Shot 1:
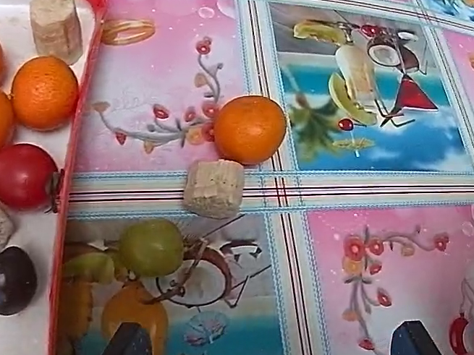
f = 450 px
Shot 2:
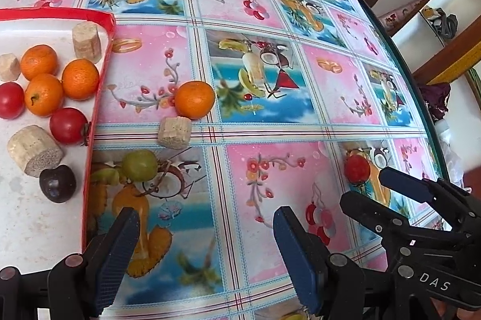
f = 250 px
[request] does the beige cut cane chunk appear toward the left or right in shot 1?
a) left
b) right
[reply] a)
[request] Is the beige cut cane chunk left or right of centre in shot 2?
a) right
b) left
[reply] b)
